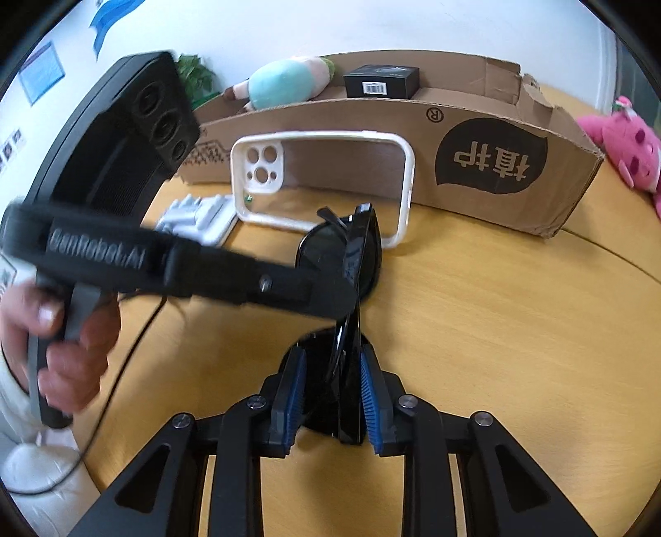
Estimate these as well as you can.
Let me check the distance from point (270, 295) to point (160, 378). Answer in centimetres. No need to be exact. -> 16 centimetres
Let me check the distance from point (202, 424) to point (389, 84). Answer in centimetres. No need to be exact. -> 43 centimetres
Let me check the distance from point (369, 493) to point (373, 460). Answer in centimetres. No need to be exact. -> 2 centimetres
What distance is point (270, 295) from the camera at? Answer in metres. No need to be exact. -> 0.09 metres
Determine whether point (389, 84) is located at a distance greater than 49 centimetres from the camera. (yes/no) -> No
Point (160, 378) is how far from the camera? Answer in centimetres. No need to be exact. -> 17 centimetres
